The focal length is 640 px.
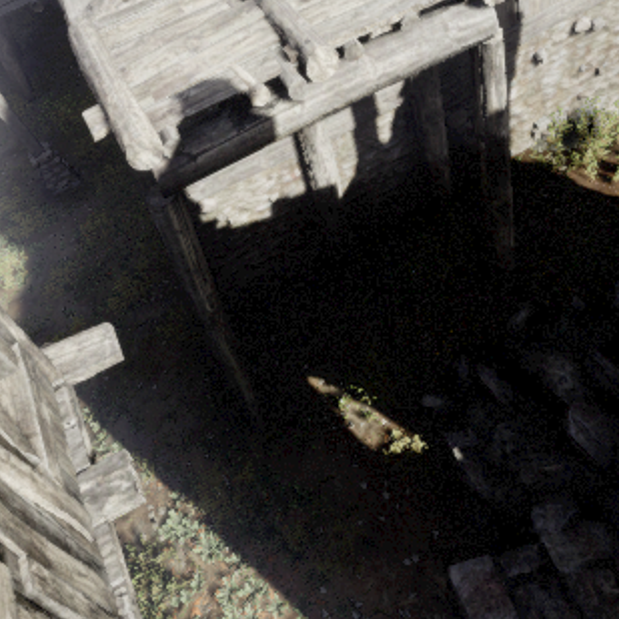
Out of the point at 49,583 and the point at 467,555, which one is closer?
the point at 49,583

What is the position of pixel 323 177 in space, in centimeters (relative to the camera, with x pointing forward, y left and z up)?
(1033, -21, 221)

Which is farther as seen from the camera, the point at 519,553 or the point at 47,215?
the point at 47,215

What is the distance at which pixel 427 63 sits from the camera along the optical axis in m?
7.39

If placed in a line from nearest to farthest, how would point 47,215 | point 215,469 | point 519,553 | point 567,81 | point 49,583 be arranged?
1. point 49,583
2. point 519,553
3. point 215,469
4. point 567,81
5. point 47,215

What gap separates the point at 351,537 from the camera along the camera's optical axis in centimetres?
981

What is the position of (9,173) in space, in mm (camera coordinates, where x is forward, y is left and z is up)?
(15838, 7846, 3573)

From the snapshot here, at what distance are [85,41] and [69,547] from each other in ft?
18.7

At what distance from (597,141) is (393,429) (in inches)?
255

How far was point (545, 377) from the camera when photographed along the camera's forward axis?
30.9 feet

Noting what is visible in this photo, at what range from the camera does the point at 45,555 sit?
162 inches

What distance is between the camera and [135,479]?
564cm

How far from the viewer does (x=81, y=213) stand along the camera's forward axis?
47.6 ft

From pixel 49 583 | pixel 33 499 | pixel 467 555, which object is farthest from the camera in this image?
pixel 467 555

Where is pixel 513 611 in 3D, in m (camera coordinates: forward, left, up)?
(8.09, -2.26, -3.30)

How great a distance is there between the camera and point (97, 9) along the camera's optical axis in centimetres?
747

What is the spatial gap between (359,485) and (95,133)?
6379 millimetres

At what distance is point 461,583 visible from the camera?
832 cm

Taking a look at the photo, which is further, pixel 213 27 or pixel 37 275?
pixel 37 275

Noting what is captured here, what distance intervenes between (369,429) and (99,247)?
7268mm

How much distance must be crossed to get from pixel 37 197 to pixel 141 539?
883 centimetres

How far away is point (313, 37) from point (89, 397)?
8.19 m

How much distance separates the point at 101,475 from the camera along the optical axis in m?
5.69
